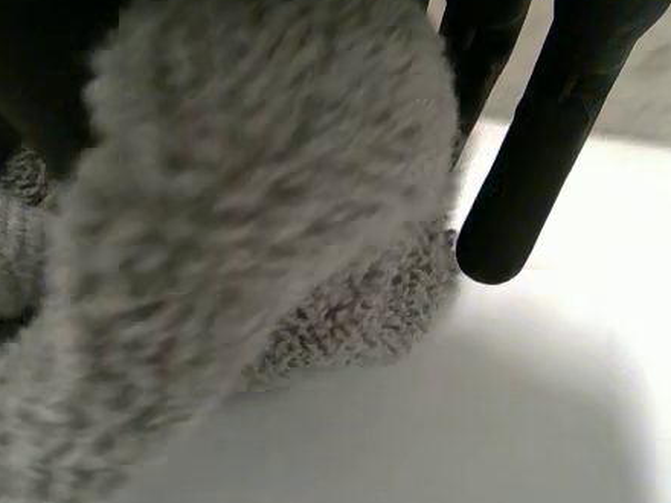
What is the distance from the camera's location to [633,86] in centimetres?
54.1

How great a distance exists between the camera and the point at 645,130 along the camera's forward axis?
1.797 feet

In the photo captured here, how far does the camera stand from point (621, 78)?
54.4 centimetres

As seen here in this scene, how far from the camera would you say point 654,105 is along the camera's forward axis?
1.765 ft

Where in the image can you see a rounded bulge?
(269,163)

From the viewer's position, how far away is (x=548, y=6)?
1.792ft

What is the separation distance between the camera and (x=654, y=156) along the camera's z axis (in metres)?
0.519
